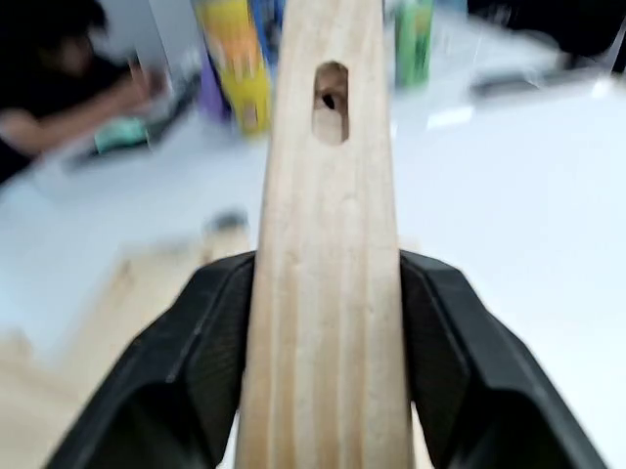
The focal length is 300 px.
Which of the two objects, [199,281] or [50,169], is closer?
[199,281]

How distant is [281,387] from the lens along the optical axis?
70mm

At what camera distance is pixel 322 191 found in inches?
3.49

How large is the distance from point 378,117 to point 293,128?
27mm

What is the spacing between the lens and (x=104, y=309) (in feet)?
0.811

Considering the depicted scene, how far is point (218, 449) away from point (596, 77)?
629mm

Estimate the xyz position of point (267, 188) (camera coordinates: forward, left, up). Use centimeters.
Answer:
(9.0, 1.5, 1.9)

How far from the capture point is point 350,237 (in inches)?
3.27

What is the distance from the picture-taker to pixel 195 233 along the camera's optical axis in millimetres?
349

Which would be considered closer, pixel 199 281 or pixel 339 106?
pixel 199 281

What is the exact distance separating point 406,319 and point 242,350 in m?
0.043

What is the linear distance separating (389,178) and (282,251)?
0.040m

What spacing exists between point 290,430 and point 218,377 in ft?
0.068

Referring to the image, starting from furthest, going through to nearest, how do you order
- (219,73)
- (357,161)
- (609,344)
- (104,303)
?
(219,73) > (104,303) > (609,344) > (357,161)

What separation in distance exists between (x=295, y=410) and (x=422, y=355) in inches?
1.24

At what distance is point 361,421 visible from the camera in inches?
2.65

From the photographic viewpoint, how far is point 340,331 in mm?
74

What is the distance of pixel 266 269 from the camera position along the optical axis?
80 mm

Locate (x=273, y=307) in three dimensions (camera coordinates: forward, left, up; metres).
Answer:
(0.077, 0.011, -0.015)

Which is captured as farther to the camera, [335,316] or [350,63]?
[350,63]

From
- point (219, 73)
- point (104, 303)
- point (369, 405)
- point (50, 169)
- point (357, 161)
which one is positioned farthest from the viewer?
point (50, 169)

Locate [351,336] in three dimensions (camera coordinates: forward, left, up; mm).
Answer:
(74, -9, -21)

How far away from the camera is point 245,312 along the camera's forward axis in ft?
0.260
